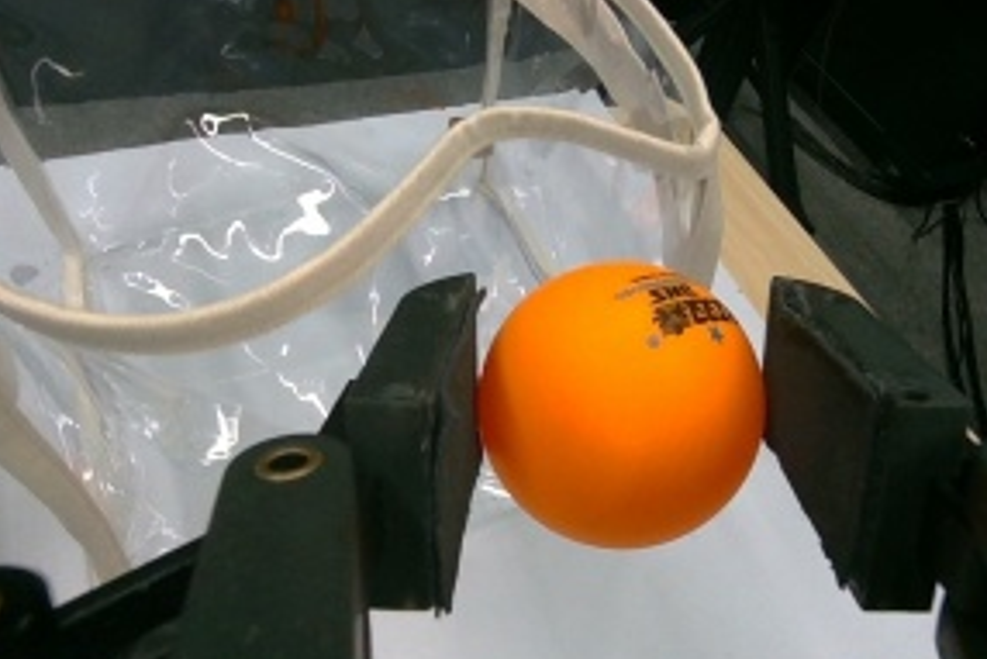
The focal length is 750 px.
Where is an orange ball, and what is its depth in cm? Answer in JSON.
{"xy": [619, 401], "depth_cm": 7.8}
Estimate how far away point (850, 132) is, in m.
1.586
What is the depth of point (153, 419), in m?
0.337
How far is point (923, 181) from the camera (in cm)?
151.4
